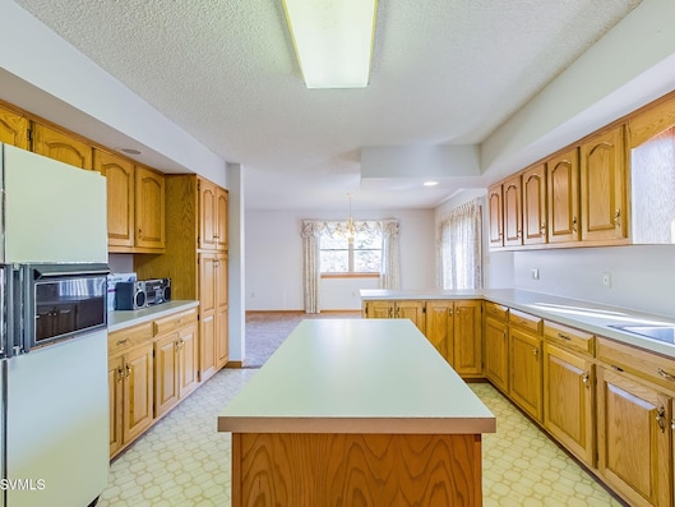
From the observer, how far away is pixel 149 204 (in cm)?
314

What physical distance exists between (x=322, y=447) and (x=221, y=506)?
4.35ft

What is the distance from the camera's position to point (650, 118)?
1714 millimetres

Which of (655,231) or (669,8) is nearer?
(669,8)

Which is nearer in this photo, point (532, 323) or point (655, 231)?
point (655, 231)

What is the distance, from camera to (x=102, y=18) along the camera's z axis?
162 cm

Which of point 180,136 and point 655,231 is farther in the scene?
point 180,136

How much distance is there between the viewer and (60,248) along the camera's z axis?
1575 mm

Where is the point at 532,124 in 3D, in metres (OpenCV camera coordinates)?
(1.39, -0.92, 2.36)

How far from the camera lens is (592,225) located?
2.15 meters

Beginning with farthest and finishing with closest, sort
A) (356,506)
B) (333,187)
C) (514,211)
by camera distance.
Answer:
(333,187), (514,211), (356,506)

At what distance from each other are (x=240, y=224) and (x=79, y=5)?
260 cm

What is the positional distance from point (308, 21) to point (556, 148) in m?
2.03

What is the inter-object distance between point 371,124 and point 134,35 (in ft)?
5.51

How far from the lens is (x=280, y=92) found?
2.29 meters

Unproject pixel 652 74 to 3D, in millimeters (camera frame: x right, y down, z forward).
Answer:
(1406, -795, 1452)

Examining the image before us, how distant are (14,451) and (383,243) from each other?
264 inches

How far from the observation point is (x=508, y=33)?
5.51 feet

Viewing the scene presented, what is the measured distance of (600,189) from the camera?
2068 millimetres

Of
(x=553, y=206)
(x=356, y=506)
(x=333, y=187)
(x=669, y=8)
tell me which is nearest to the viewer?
(x=356, y=506)

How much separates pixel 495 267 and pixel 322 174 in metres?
2.58

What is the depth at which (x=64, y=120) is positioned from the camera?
203 centimetres

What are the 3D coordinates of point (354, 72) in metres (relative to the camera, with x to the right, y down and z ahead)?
(0.10, -1.01, 1.89)
